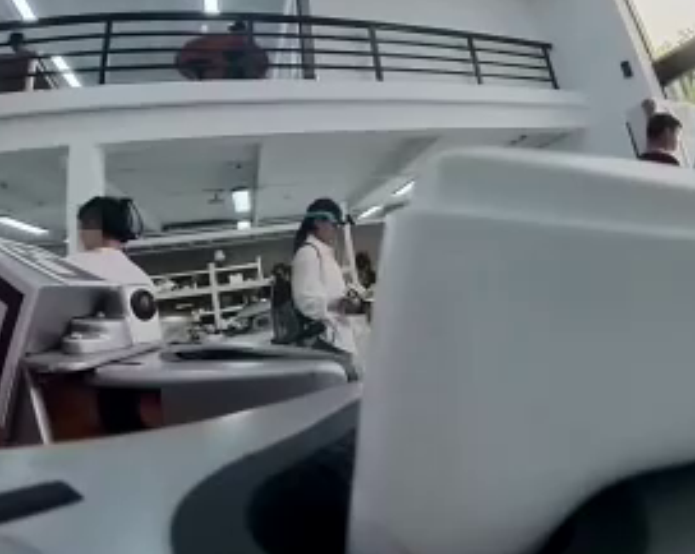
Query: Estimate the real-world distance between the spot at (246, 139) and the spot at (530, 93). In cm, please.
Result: Around 271.3 cm, point to point.
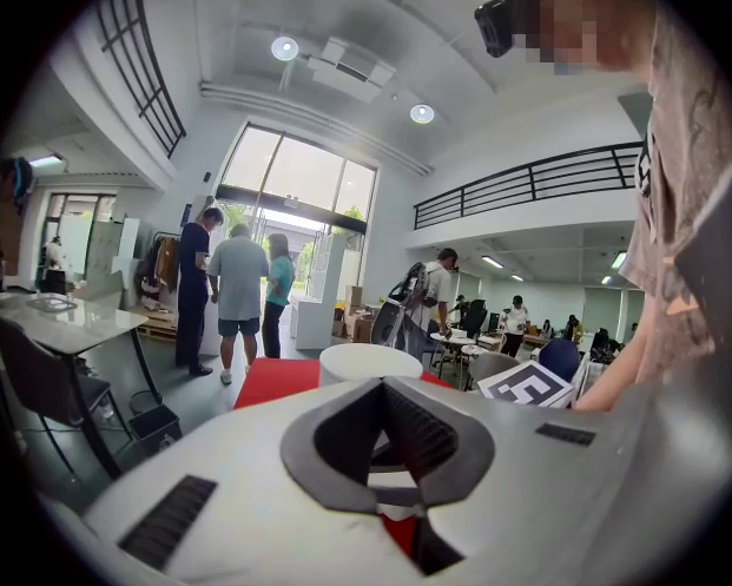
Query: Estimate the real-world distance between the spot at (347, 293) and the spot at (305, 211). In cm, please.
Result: Around 182.9 cm, point to point.
